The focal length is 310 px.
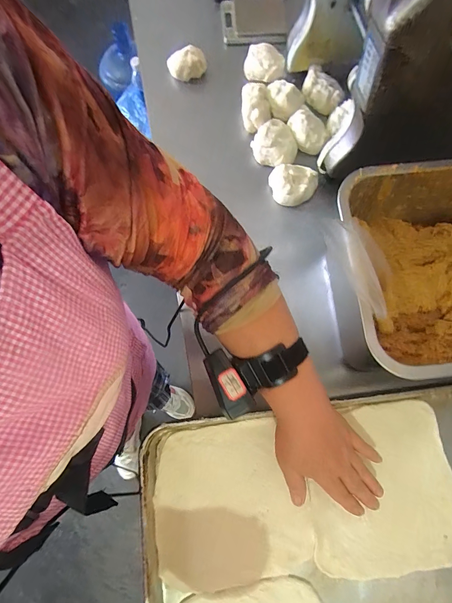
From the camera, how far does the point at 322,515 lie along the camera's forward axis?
1.179 ft

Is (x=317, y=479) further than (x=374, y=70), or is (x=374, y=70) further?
(x=374, y=70)

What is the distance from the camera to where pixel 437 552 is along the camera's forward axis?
1.104 feet

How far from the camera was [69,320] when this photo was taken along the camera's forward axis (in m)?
0.215

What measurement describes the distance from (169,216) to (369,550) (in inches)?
16.97

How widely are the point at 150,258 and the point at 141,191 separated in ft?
0.187

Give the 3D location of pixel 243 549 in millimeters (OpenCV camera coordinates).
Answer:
(21, 299, 346)

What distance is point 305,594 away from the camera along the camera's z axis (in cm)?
33.1

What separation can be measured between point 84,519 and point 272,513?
3.574 ft

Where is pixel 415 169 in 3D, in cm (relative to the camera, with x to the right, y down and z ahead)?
(23.9, -16.1, 40.4)

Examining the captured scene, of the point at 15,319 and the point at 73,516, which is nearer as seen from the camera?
the point at 15,319

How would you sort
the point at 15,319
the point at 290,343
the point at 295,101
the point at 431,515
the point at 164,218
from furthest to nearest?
the point at 295,101 → the point at 431,515 → the point at 290,343 → the point at 164,218 → the point at 15,319

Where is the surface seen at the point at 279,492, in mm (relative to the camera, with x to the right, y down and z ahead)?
(68, 243, 368)

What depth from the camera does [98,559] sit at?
1057 mm

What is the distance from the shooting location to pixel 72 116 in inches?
7.53

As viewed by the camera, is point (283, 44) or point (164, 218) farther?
point (283, 44)

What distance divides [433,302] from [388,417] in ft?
0.657

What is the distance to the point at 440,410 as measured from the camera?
396 mm

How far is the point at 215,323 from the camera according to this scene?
310 mm

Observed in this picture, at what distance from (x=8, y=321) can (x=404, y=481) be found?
452 millimetres

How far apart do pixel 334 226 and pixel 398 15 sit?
208 mm

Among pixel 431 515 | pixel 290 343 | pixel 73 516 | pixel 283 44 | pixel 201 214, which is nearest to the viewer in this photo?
pixel 201 214

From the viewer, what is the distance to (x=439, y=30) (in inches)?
12.78
